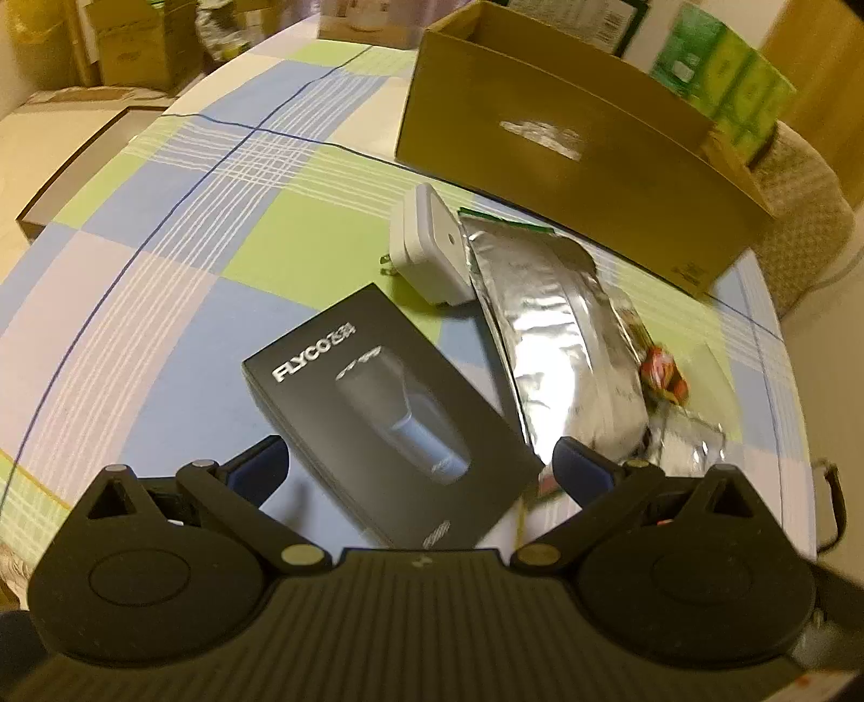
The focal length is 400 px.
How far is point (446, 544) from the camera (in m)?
0.150
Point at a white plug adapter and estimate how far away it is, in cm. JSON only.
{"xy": [430, 254], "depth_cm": 21.8}
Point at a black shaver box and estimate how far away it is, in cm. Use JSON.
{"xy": [389, 416], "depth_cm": 17.2}
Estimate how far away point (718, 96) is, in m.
0.393
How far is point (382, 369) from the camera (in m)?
0.183
